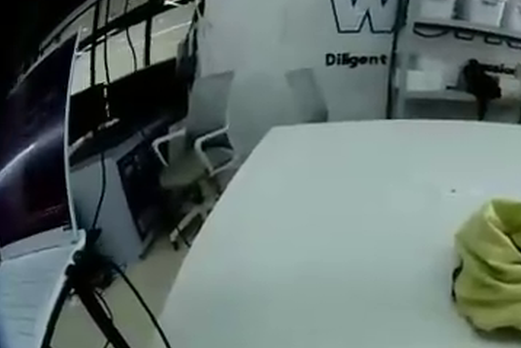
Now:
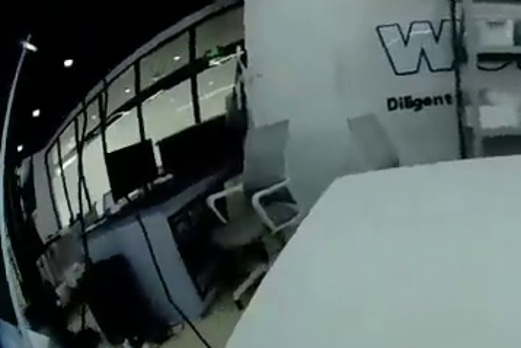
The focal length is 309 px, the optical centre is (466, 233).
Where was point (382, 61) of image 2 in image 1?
[327, 18]
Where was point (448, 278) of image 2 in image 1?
[339, 202]
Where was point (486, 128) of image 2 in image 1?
[411, 91]
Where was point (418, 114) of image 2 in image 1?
[352, 71]
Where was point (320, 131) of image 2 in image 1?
[261, 81]
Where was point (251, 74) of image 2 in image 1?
[204, 23]
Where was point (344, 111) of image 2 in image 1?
[284, 63]
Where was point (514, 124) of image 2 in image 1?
[438, 89]
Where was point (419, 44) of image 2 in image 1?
[366, 5]
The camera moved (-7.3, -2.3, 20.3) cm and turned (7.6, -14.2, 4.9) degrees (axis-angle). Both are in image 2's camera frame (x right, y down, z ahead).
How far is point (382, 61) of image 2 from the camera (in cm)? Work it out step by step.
Match in image 1: (327, 18)
Lens distortion: too large to triangulate
Depth ≈ 209.5 cm
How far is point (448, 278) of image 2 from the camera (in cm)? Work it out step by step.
Match in image 1: (339, 202)
Lens distortion: too large to triangulate
Depth ≈ 35.2 cm
